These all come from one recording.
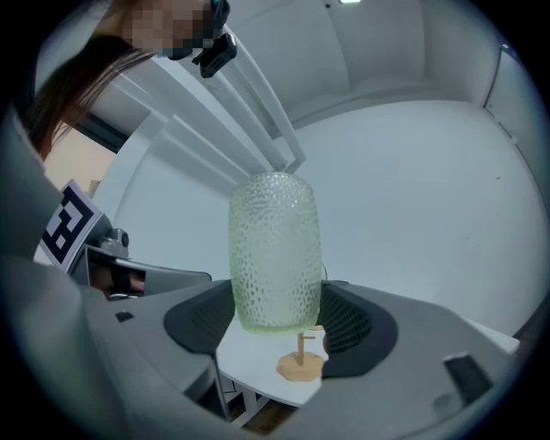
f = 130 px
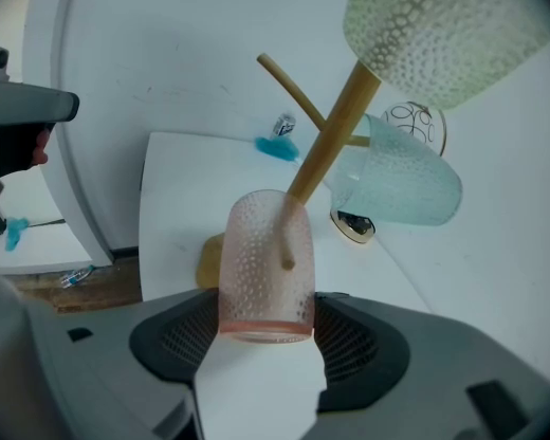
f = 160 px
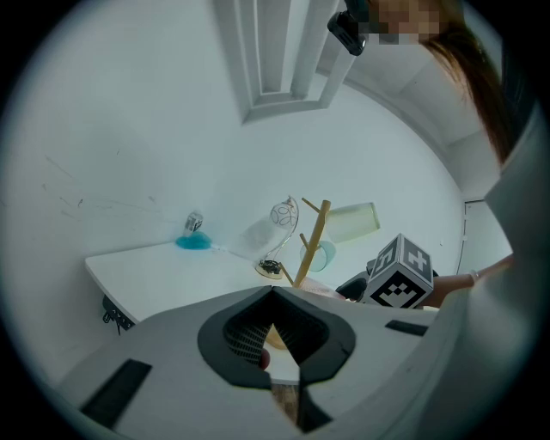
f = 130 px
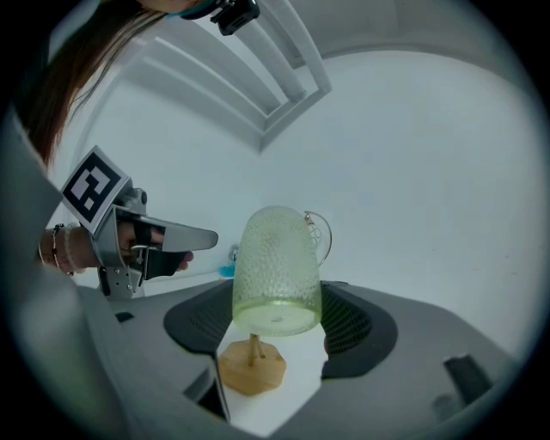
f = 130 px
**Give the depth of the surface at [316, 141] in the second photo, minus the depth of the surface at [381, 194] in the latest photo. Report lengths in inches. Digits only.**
-13.8

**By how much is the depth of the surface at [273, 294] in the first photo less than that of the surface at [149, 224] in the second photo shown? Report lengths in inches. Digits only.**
5.8

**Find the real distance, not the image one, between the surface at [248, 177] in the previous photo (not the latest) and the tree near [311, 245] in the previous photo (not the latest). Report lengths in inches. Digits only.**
23.8

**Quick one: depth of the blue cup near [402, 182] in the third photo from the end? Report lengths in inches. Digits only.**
3.4

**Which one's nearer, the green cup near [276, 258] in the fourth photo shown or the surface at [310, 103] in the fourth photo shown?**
green cup near [276, 258] in the fourth photo shown

